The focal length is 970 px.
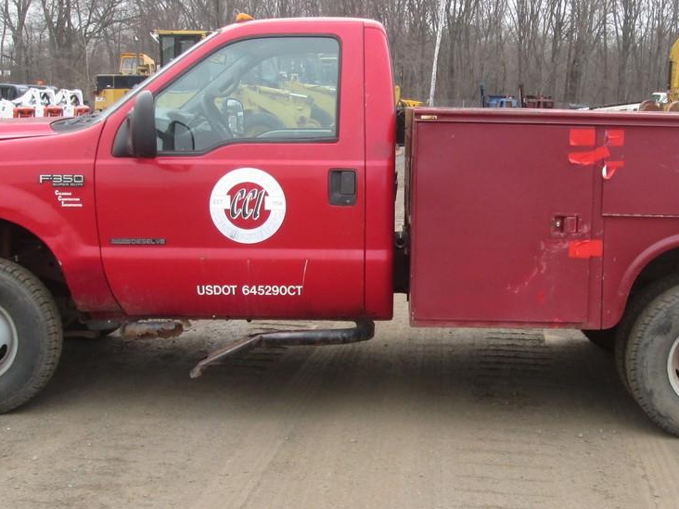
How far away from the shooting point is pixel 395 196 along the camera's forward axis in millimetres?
5545

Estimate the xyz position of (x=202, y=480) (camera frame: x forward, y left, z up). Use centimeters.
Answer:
(478, 66, -110)

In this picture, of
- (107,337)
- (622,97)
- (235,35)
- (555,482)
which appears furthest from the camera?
(622,97)

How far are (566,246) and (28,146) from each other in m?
3.05

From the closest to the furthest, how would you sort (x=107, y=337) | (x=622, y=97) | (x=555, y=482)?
(x=555, y=482)
(x=107, y=337)
(x=622, y=97)

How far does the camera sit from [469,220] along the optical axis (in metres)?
5.28

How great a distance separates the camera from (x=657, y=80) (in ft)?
172

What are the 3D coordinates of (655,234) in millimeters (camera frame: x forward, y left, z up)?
(5170, -1730, 112)

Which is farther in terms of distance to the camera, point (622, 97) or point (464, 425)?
point (622, 97)

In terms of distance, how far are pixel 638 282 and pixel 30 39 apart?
6831 cm

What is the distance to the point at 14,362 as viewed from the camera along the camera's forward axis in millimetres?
5729

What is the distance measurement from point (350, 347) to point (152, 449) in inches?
97.2

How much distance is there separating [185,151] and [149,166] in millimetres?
213

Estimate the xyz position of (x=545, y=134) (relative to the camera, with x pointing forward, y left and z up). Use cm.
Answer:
(515, -112, 65)

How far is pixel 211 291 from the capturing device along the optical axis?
18.2ft

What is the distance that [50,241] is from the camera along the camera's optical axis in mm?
5564

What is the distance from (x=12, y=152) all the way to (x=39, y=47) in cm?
6696

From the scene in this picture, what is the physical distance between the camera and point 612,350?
696 centimetres

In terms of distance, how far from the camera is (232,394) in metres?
6.22

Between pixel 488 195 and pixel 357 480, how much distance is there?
1.68 meters

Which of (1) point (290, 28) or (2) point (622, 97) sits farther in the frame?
(2) point (622, 97)

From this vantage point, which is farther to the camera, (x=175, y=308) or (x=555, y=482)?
(x=175, y=308)

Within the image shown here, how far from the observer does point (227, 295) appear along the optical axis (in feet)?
18.2
